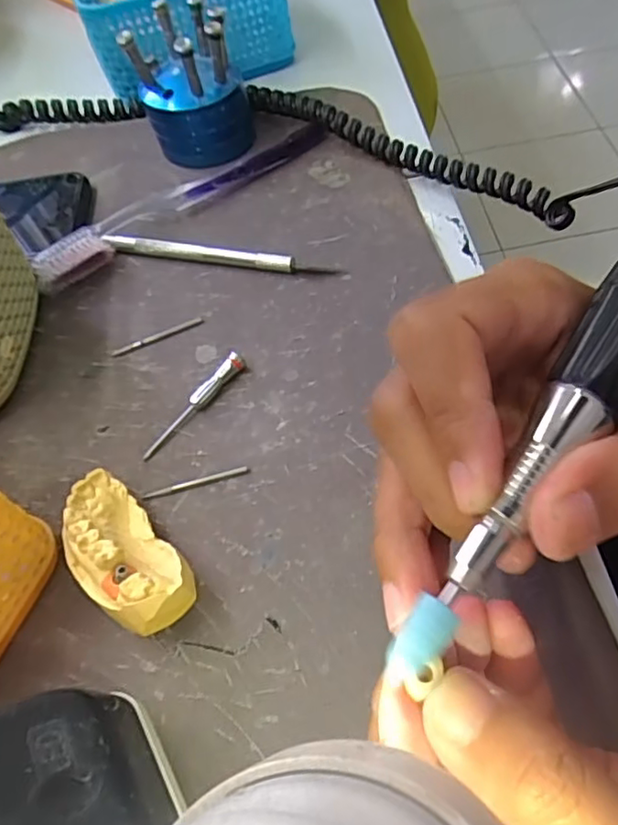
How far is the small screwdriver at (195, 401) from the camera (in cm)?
26.0
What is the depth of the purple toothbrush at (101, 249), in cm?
33.7
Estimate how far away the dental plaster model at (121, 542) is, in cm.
21.3
